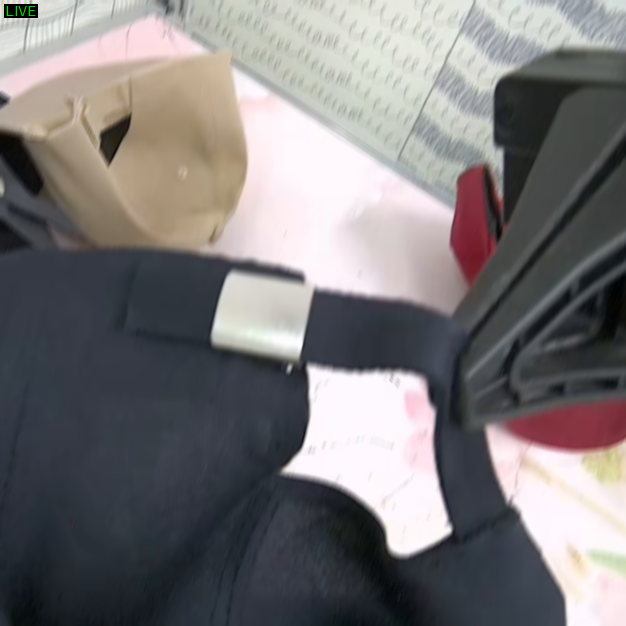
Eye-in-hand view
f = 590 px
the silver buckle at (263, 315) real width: 1.7 cm.
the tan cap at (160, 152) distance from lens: 47.4 cm.
